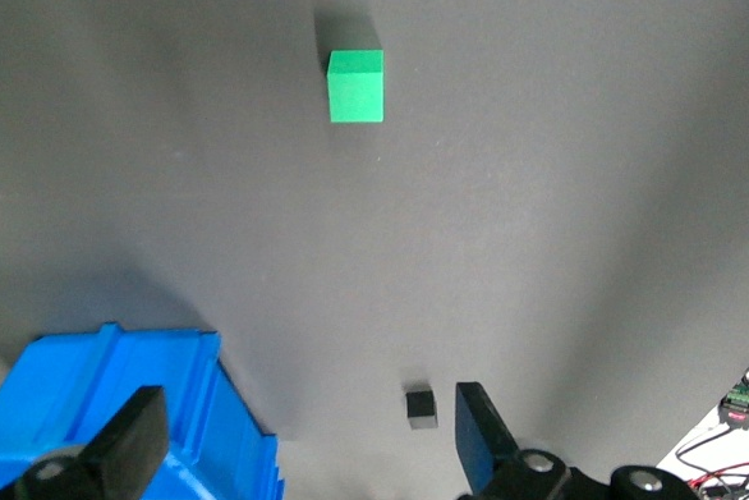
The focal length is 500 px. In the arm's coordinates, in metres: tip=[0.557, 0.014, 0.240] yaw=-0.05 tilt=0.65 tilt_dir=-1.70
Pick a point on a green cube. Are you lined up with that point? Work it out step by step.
Green cube: at (355, 70)
Where the gripper would land if lowered straight down: (345, 103)
Error right in the image ~ 0.007 m
Error up in the image ~ 0.020 m
Image right, in the arm's axes = (cos(yaw), sin(yaw)) = (cos(-0.05), sin(-0.05)) = (0.999, -0.050)
Image up, in the arm's axes = (-sin(yaw), cos(yaw)) = (0.050, 0.999)
Move = error right * image right + error up * image up = 0.007 * (0.999, -0.050) + 0.020 * (0.050, 0.999) = (0.008, 0.020) m
Goal = tip + move = (0.557, 0.014) + (0.008, 0.020) = (0.565, 0.034) m
Distance to move = sqrt(0.008**2 + 0.020**2) = 0.022 m
Lined up (within 0.02 m)? 0.022 >= 0.02, so no
